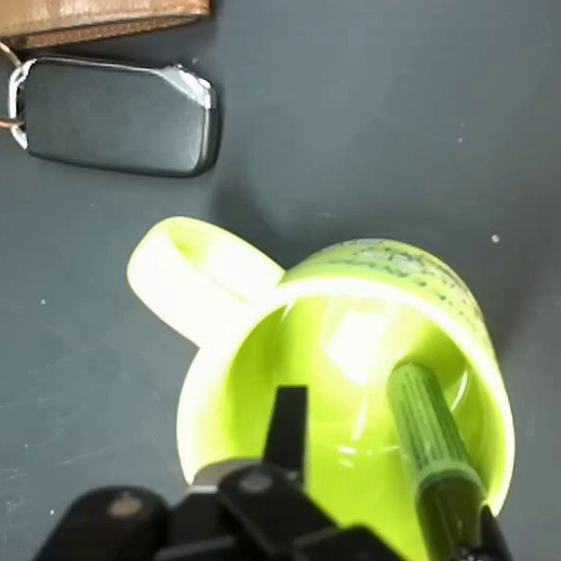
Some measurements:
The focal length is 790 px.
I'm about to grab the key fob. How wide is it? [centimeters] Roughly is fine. 4 centimetres
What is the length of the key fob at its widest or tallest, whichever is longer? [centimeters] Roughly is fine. 7 centimetres
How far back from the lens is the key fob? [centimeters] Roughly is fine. 27 centimetres
